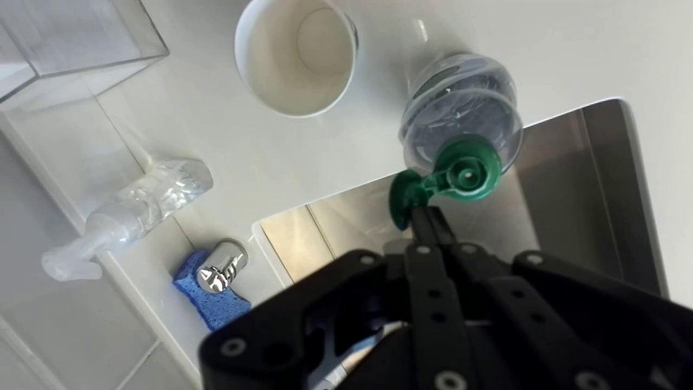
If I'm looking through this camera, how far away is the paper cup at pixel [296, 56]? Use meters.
Maybe 0.38 m.

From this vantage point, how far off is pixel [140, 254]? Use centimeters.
That's 44 cm.

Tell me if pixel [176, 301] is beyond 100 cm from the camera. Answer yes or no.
No

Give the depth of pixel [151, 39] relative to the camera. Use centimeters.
It's 40 cm away.

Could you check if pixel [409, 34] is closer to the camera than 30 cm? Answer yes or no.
No

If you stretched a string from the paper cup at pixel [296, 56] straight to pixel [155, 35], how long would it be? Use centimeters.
approx 15 cm

